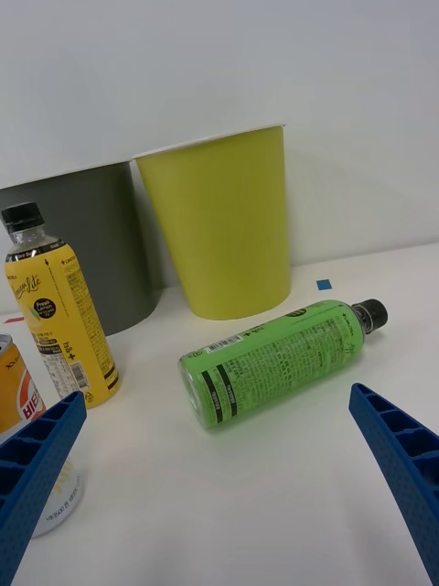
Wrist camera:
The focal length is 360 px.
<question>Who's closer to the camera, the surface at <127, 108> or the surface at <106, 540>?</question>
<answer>the surface at <106, 540></answer>
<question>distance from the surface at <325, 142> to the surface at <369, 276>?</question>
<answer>I'd say 0.221 m.</answer>
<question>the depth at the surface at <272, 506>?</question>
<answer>The surface at <272, 506> sits about 0.231 m away.</answer>
